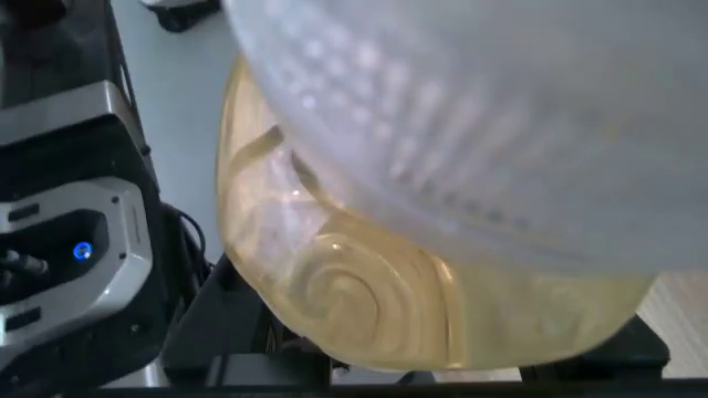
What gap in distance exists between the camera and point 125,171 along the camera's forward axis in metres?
0.354

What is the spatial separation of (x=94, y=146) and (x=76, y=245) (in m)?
0.102

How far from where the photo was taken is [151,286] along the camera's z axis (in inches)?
12.46

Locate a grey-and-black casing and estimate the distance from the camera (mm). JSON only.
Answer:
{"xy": [77, 221], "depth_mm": 327}

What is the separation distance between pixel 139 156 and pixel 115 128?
38 millimetres

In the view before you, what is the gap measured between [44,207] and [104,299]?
11.5 cm

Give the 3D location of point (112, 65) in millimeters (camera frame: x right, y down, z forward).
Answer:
(-265, -146, 393)

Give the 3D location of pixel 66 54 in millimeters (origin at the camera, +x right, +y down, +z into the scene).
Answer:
(-320, -161, 399)

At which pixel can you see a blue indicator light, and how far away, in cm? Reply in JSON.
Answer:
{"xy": [80, 251], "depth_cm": 32.0}

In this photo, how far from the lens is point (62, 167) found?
1.166 ft

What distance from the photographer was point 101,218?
0.323 m

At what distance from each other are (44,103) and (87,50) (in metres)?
0.077

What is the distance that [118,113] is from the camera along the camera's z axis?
36.5 cm

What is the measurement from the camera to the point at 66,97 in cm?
37.0

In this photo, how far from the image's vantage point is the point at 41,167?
35.5 cm

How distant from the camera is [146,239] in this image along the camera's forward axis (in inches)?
12.67
